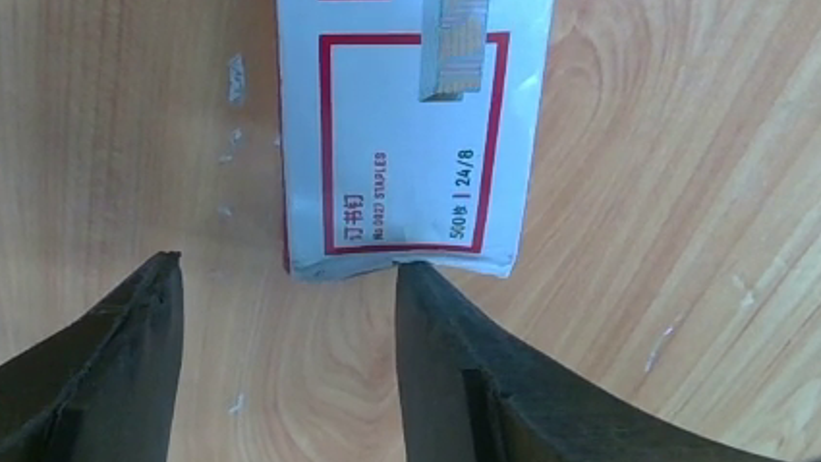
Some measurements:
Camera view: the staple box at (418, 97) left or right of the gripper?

right

